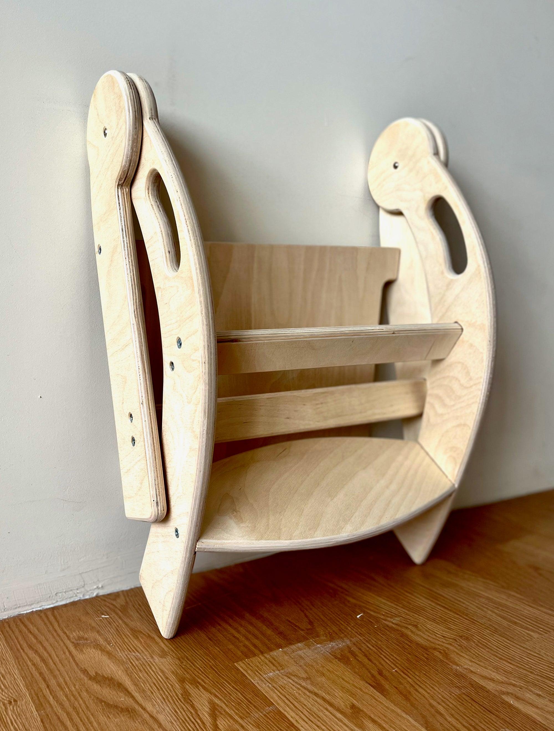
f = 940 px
Let me know the depth of the oval handle cutout near (164,220).
A) 4ft
B) 5ft
C) 2ft
A)
Tell me how far into the scene the upper step platform near (317,492) sits, measured from the camera.
A) 13ft
B) 7ft
C) 4ft
C)
Is the wooden step stool in front of the surface at (485,582), as seen from the camera?
A) Yes
B) No
A)
What's the depth to the surface at (549,71)?
A) 2ft
B) 3ft
C) 5ft
D) 1ft
C)
Tell me the distance between the camera and the surface at (261,305).
A) 4ft
B) 9ft
A)
How far is it from the surface at (484,284) over to the wooden step stool near (285,360) (feet)?
1ft
More than 2.1ft between the camera and the surface at (484,284)?
A) Yes
B) No
A)
Find the real distance, not the image one, between the oval handle cutout near (164,220) and the surface at (485,582).
A) 1ft
B) 2ft
B)
